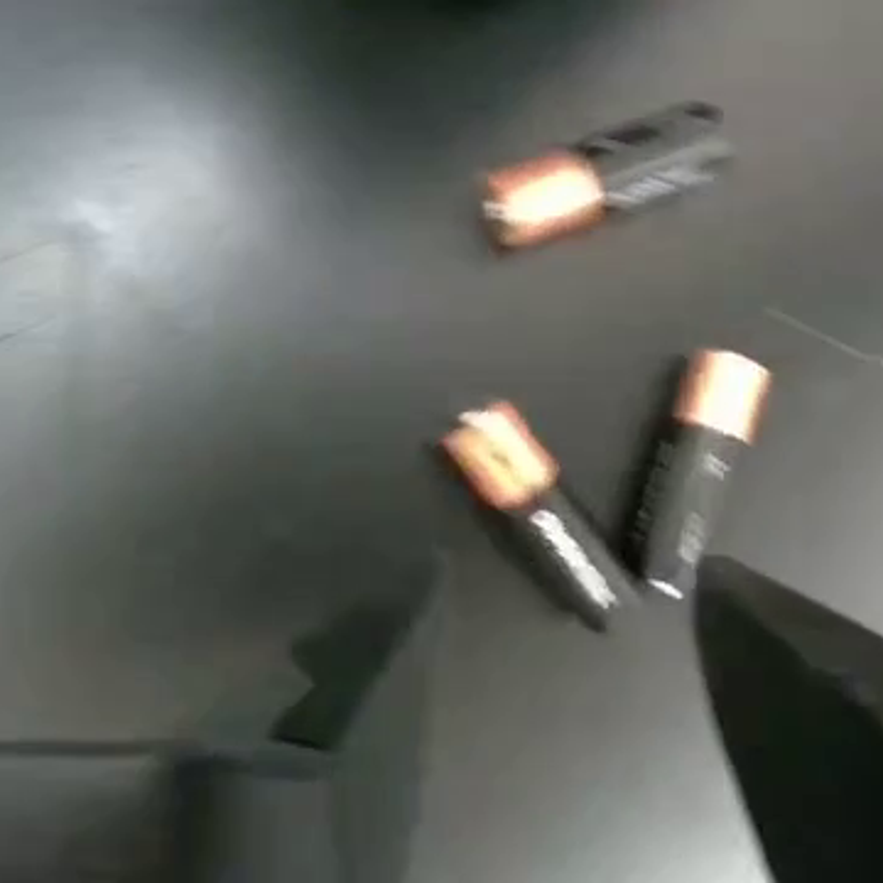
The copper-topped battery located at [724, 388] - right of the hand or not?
yes
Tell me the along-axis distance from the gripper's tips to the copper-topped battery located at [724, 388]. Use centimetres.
7.0 cm
